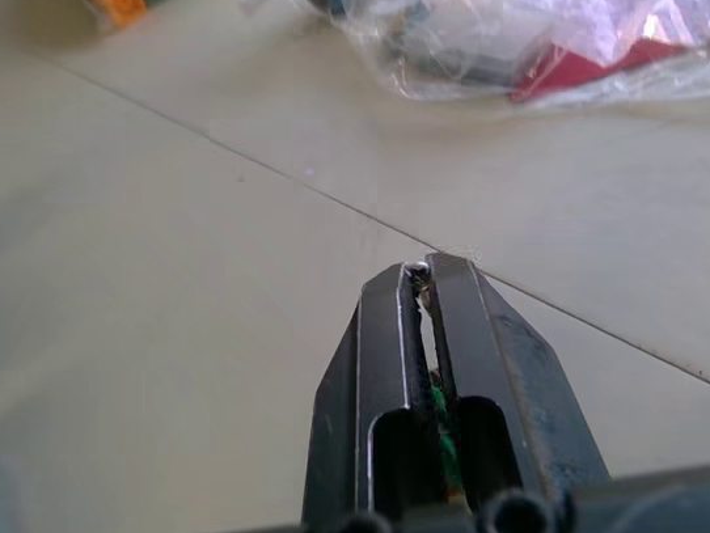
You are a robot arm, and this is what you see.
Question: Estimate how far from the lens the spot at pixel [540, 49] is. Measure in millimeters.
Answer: 241 mm

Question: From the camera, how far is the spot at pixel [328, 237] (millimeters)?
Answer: 219 mm

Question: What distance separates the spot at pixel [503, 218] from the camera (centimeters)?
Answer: 20.8 cm

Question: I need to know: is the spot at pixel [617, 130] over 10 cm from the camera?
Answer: Yes

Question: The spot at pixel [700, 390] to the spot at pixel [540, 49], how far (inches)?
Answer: 6.7 in

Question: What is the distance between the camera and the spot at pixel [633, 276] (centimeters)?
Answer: 17.8 cm

